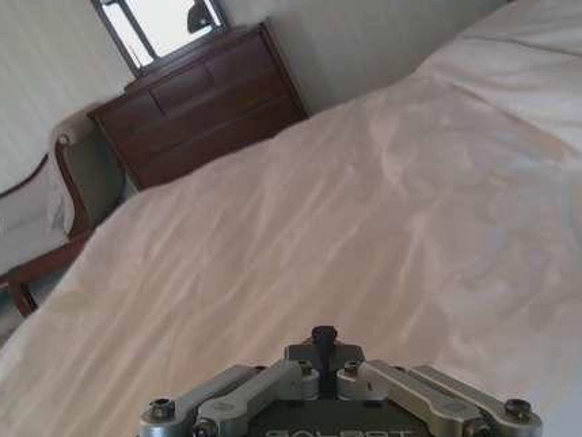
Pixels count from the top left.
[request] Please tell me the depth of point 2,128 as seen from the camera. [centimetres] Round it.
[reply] 367 centimetres.
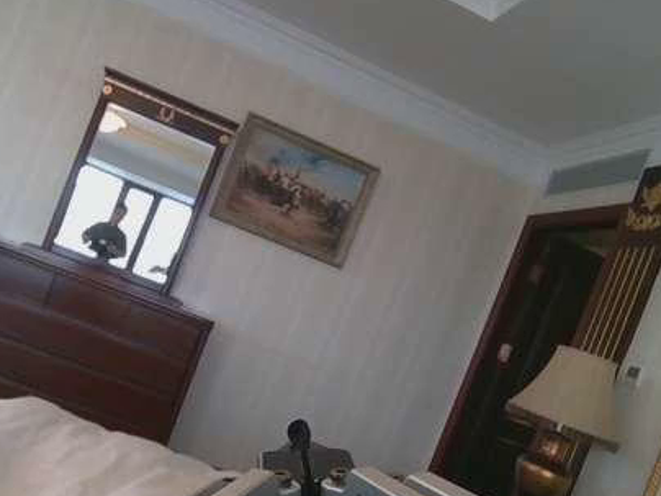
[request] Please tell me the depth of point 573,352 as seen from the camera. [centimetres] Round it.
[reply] 260 centimetres.
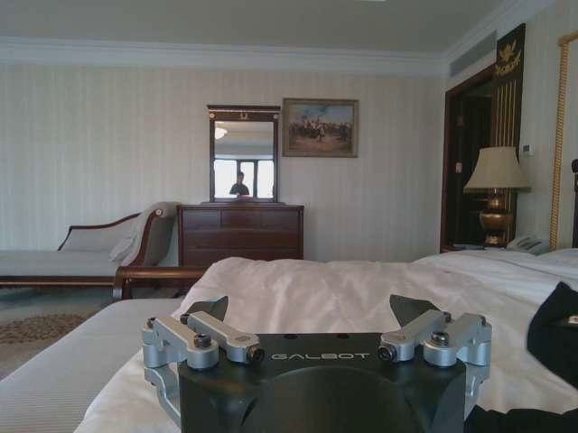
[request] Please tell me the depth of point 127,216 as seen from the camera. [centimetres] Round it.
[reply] 366 centimetres.
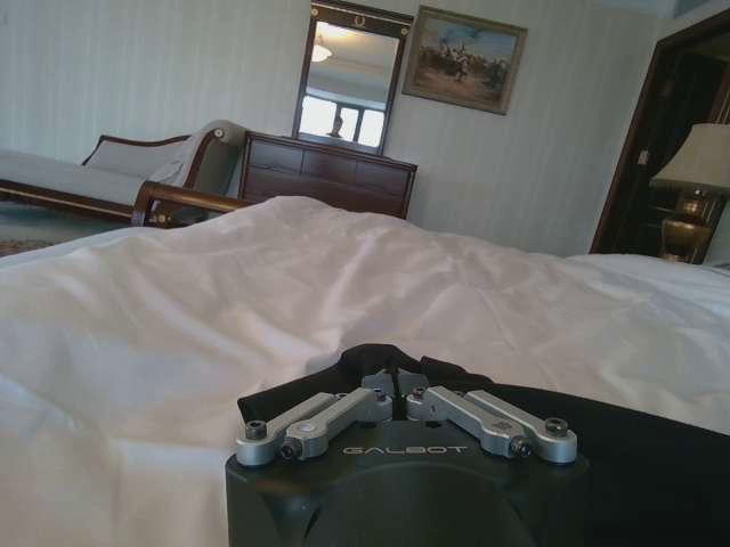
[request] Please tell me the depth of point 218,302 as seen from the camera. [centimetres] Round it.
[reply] 42 centimetres.
